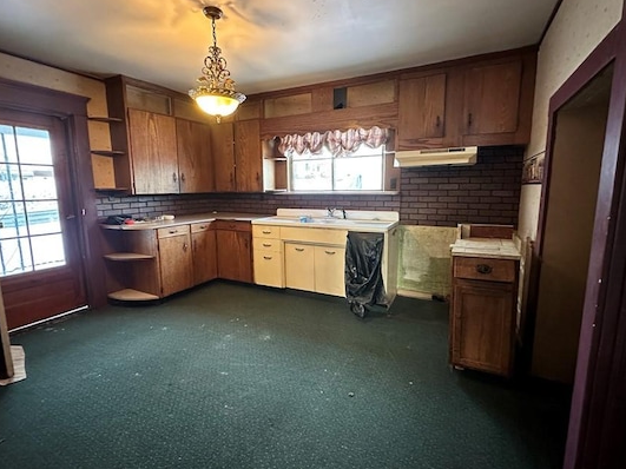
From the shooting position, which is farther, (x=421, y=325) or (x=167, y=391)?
(x=421, y=325)

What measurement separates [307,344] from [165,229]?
2073mm

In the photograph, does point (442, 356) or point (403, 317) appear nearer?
point (442, 356)

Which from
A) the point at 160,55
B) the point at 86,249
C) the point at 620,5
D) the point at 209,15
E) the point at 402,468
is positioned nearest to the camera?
the point at 620,5

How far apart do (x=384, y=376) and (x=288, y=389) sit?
0.67m

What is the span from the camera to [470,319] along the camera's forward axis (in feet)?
6.70

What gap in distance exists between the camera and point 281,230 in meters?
3.65

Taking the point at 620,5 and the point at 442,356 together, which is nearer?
the point at 620,5

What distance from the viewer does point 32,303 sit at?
2973 millimetres

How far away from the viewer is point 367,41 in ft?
8.31

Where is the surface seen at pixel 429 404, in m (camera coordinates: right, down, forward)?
(0.71, 1.03, 1.86)

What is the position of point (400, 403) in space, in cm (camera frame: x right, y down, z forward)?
(53, 103, 187)

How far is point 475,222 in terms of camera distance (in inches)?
127

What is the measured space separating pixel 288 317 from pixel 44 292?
2440mm

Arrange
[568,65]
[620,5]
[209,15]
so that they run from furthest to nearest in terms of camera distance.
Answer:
[209,15]
[568,65]
[620,5]

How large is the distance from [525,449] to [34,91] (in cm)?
455

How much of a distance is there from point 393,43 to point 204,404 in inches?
121

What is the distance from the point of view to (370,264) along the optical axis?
309 centimetres

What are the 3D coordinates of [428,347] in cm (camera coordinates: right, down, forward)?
(95, 92, 250)

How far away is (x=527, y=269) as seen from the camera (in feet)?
7.29

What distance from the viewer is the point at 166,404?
189cm

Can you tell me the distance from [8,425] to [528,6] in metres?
4.11

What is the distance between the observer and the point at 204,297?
3.67m
